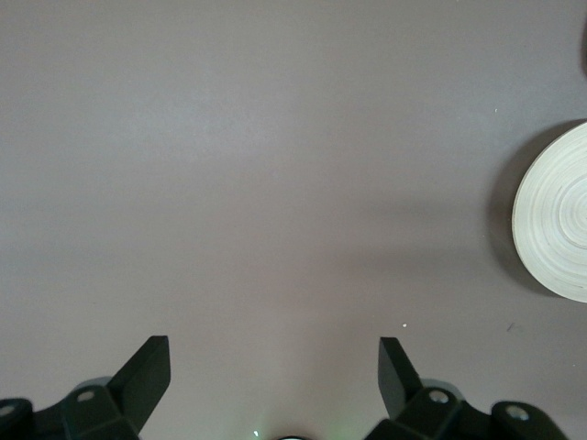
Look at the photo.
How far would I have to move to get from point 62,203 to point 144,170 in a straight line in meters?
around 0.167 m
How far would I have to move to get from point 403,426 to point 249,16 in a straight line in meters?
around 0.618 m
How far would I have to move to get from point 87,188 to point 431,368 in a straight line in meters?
around 0.705 m
